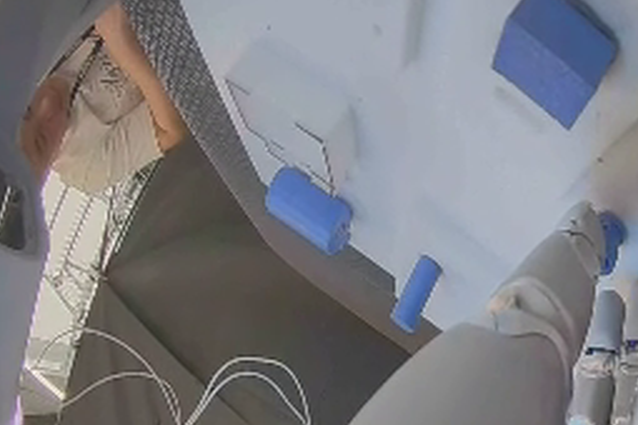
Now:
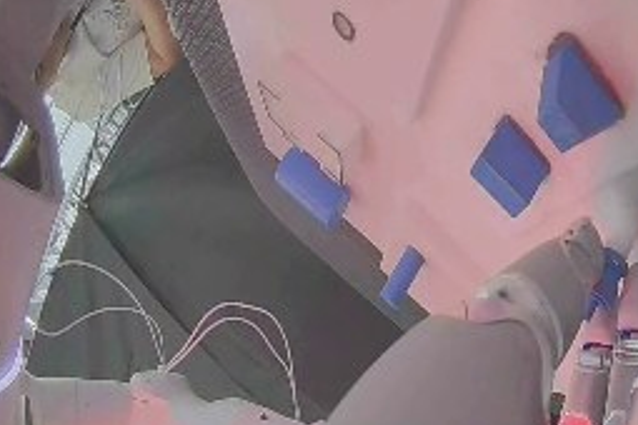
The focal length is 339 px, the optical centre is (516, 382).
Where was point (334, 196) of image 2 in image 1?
[331, 213]
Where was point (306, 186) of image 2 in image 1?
[299, 207]
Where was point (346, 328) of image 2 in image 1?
[374, 375]
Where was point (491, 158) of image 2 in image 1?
[527, 24]
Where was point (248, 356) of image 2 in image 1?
[277, 413]
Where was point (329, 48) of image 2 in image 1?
[295, 0]
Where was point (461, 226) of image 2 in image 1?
[484, 208]
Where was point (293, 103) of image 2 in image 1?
[264, 93]
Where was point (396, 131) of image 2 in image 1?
[388, 92]
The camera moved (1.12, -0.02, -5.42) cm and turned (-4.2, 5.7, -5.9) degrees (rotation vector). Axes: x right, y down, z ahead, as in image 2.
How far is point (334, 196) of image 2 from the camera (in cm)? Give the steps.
Same point in image 1: (331, 213)
Lens distortion: too large to triangulate
Depth by eye ≈ 24.4 cm
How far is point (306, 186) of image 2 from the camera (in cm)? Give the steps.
Same point in image 1: (299, 207)
Lens distortion: too large to triangulate
Depth by eye ≈ 23.3 cm
